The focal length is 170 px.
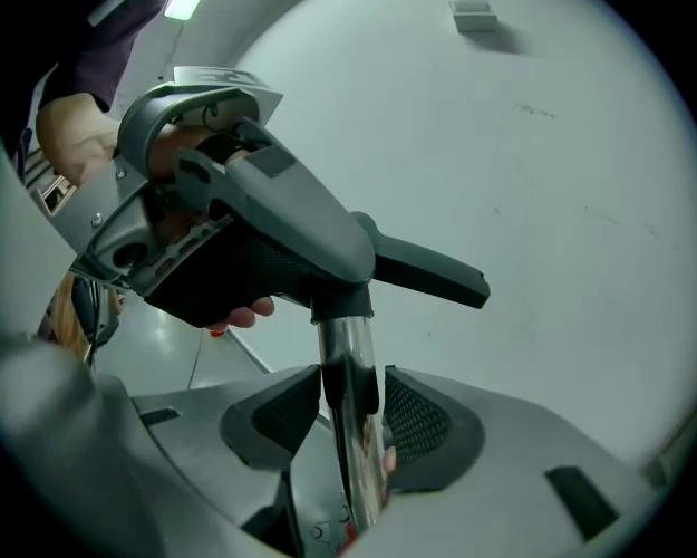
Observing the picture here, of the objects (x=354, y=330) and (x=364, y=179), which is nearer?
(x=354, y=330)

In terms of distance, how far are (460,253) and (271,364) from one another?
2.802ft

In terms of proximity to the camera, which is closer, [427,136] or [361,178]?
[427,136]

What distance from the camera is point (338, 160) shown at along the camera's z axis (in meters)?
0.333

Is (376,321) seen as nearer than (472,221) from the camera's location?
No

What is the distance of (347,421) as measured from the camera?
7.1cm

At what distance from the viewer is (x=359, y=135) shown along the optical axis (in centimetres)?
29.0

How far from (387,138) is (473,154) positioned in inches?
6.23

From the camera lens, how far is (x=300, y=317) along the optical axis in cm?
48.1

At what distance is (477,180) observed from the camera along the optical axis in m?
0.202

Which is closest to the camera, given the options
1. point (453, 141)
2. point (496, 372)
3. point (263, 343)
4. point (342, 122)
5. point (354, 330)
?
point (354, 330)

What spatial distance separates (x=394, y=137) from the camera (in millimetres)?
255

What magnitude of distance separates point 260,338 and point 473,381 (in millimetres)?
802

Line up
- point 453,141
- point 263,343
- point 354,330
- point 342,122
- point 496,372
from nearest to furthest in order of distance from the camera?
1. point 354,330
2. point 453,141
3. point 496,372
4. point 342,122
5. point 263,343

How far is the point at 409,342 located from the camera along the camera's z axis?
0.326 m

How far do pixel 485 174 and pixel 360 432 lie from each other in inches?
13.43

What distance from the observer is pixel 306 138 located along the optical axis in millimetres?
369

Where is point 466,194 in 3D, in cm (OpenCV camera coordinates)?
(18.8, -13.4, 21.8)

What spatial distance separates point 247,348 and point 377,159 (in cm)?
103.5

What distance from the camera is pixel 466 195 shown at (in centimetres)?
21.9

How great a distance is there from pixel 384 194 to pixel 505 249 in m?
0.231

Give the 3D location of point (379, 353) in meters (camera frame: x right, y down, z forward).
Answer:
(0.074, 0.176, 0.377)

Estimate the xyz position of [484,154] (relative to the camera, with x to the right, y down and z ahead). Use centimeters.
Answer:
(21.2, -19.5, 18.3)
